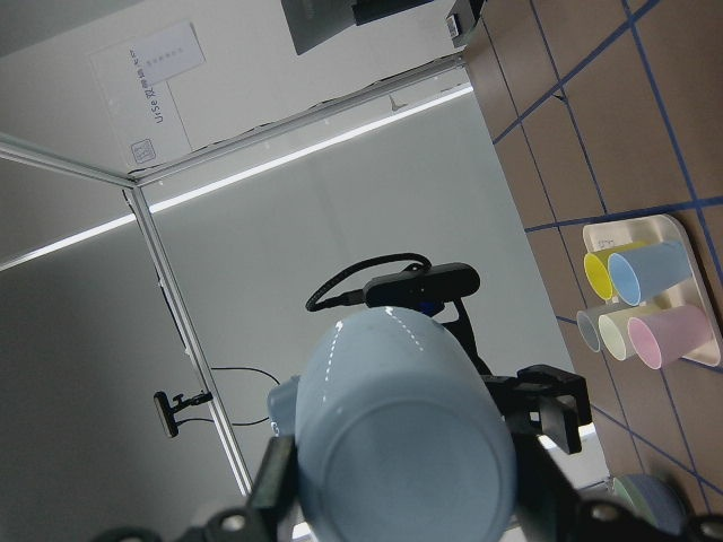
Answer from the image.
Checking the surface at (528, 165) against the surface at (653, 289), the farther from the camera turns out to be the surface at (528, 165).
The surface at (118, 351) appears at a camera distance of 246 cm.
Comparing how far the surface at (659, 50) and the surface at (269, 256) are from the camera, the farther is the surface at (269, 256).
